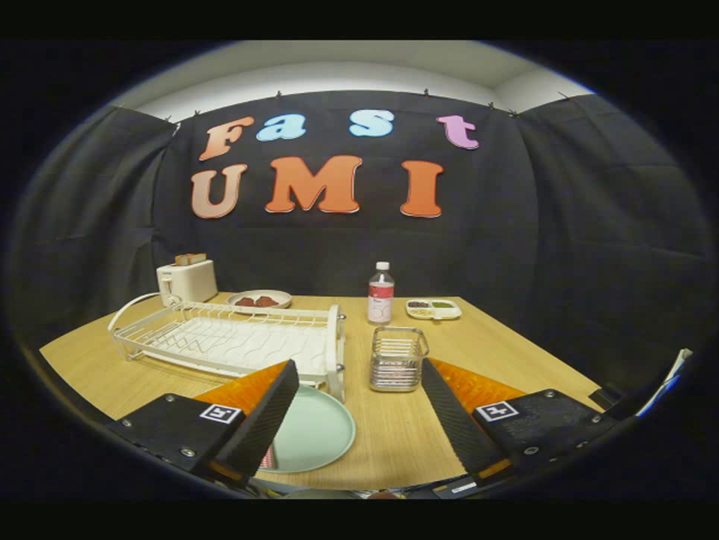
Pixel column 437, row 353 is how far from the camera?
0.441 m
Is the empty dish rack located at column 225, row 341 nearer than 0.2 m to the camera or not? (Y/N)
N
